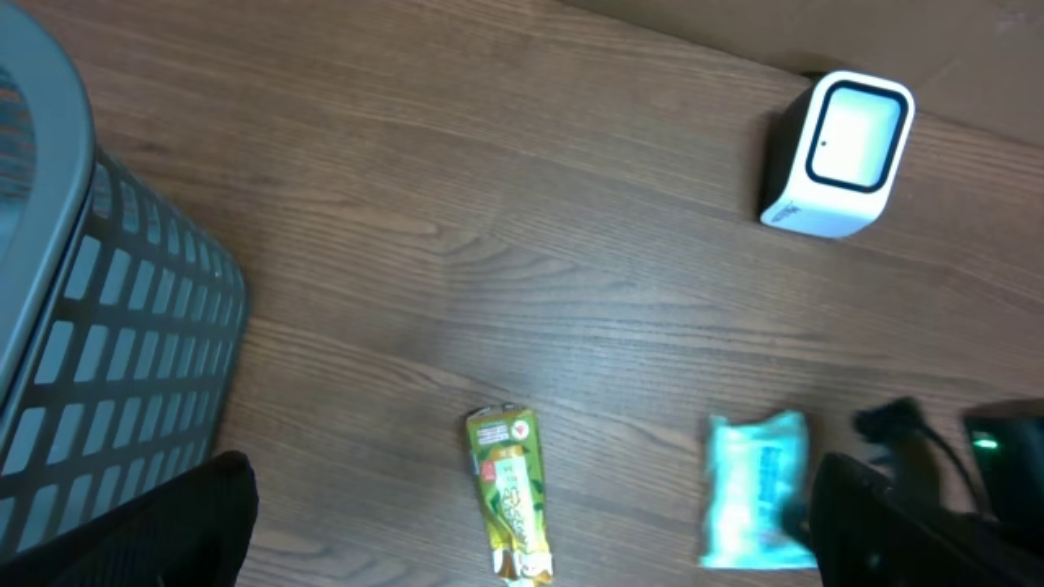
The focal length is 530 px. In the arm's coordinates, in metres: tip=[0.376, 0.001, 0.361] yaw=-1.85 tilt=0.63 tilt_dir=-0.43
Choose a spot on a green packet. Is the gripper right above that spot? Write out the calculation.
Green packet: pixel (501, 424)
Where the gripper would land: (476, 406)
Error right in the picture ≈ 0.018 m
Error up in the picture ≈ -0.012 m
Picture right, in the arm's axes = (cos(yaw), sin(yaw)) = (cos(-1.85), sin(-1.85)) = (-0.276, -0.961)
Picture up, in the arm's axes = (-sin(yaw), cos(yaw)) = (0.961, -0.276)
Move = error right × picture right + error up × picture up = 0.018 × (-0.276, -0.961) + (-0.012) × (0.961, -0.276) = (-0.017, -0.014) m
Goal = tip + move = (0.376, 0.001) + (-0.017, -0.014) = (0.359, -0.013) m
Distance to move = √((-0.017)² + (-0.014)²) = 0.022 m
Lined up (within 0.02 m)? 0.022 ≥ 0.02, so no
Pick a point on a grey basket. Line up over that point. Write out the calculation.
Grey basket: pixel (121, 284)
Where the gripper would land: (476, 406)
Error right in the picture ≈ -0.174 m
Error up in the picture ≈ 0.062 m
Picture right, in the arm's axes = (cos(yaw), sin(yaw)) = (cos(-1.85), sin(-1.85)) = (-0.276, -0.961)
Picture up, in the arm's axes = (-sin(yaw), cos(yaw)) = (0.961, -0.276)
Move = error right × picture right + error up × picture up = -0.174 × (-0.276, -0.961) + 0.062 × (0.961, -0.276) = (0.108, 0.150) m
Goal = tip + move = (0.376, 0.001) + (0.108, 0.150) = (0.484, 0.151) m
Distance to move = √(0.108² + 0.150²) = 0.185 m
Lined up already (within 0.02 m)? 0.185 ≥ 0.02, so no
